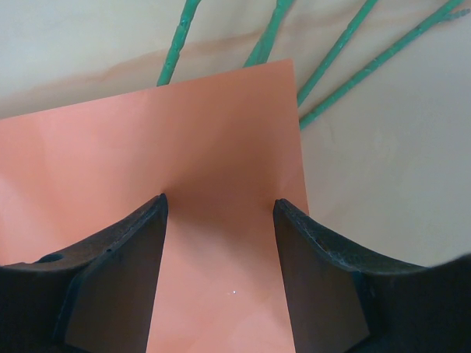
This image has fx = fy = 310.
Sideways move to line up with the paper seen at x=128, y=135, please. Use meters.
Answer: Left 0.047 m
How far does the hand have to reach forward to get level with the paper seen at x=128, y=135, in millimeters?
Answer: Approx. 31 mm
